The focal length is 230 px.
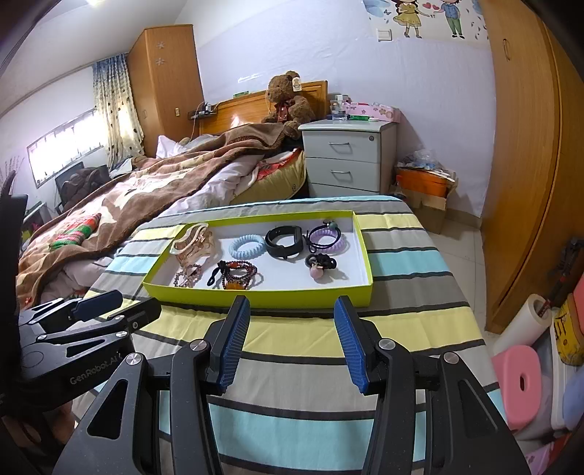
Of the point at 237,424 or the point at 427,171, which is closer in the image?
the point at 237,424

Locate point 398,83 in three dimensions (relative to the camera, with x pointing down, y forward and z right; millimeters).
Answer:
(-944, 943, 630)

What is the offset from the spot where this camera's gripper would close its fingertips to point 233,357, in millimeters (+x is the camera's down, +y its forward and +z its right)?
(9, -48, -24)

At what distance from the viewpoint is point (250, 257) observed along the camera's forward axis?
30.7cm

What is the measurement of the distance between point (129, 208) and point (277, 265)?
74.6 centimetres

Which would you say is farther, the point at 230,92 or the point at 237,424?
the point at 230,92

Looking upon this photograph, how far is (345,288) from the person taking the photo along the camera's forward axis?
204 mm

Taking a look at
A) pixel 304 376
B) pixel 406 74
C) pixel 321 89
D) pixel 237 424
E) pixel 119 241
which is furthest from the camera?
pixel 321 89

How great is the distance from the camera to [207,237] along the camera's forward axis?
0.332 metres

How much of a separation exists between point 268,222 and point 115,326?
26.9 centimetres

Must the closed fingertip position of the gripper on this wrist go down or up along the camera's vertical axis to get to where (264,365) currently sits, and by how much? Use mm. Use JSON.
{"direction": "down", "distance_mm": 72}

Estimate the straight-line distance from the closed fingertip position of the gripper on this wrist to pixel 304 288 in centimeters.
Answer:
12.5

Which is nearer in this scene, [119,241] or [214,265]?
[214,265]

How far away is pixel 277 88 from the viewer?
105.6 centimetres

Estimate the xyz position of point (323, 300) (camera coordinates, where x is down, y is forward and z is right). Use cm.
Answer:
(5.4, 21.6, 3.2)

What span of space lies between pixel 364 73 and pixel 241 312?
4.918ft

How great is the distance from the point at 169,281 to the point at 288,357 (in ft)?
0.672

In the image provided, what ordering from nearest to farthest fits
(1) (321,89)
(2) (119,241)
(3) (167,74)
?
1. (2) (119,241)
2. (1) (321,89)
3. (3) (167,74)

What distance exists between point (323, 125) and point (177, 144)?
142.0cm

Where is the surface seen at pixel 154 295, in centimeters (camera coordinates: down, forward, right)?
(6.5, 25.0, -17.7)

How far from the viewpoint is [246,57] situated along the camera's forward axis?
1.384 m

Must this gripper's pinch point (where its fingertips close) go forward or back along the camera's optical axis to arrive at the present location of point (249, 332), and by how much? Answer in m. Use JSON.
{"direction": "forward", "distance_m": 0.084}

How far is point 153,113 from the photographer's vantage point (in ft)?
5.425

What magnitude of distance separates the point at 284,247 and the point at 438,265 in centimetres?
20.7

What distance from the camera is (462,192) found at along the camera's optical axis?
104.7cm

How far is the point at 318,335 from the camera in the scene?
0.660 ft

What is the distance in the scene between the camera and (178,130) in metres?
1.831
